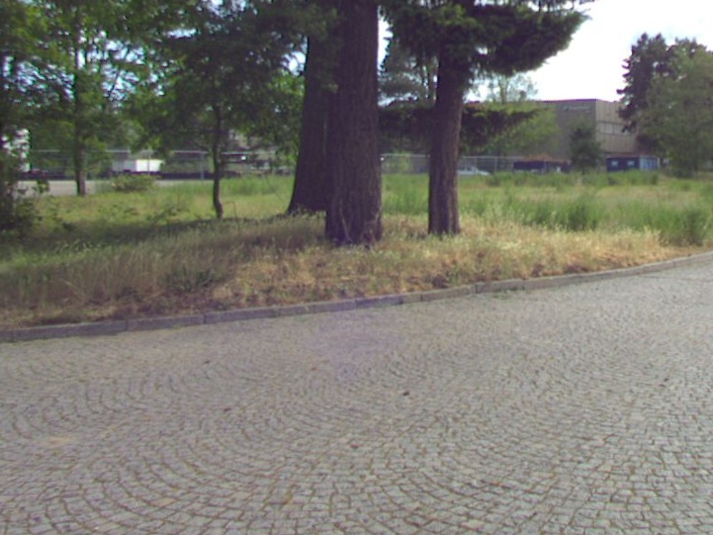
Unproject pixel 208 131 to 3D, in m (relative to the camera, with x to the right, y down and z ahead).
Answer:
(-2.93, -2.67, 19.98)

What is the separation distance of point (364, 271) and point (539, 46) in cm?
386

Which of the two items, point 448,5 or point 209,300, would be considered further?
point 448,5

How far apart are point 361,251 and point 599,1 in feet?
17.0

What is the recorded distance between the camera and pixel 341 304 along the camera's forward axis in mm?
11459

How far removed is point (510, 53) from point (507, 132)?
2.33m

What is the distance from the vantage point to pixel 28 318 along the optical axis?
1023cm

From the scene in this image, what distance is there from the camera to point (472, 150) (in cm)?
1550

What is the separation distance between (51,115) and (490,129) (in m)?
21.4

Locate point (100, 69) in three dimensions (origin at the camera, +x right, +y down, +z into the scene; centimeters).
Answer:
(-869, -661, 3428)

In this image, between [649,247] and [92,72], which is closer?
[649,247]

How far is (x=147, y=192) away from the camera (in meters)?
38.0

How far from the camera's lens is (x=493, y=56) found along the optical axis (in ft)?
45.0

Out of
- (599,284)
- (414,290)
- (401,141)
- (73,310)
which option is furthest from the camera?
(401,141)

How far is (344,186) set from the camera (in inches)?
525

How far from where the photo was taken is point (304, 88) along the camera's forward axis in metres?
17.1

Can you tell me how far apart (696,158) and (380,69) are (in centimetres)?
6204

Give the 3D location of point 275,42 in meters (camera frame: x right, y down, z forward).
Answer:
(-0.92, -2.53, 11.34)

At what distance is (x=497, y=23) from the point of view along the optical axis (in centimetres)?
1327

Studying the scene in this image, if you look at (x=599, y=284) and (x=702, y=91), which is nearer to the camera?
(x=599, y=284)

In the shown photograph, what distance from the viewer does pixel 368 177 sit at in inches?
525

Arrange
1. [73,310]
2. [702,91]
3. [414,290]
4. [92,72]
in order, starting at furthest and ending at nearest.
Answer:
1. [702,91]
2. [92,72]
3. [414,290]
4. [73,310]

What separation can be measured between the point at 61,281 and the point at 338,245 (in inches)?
140
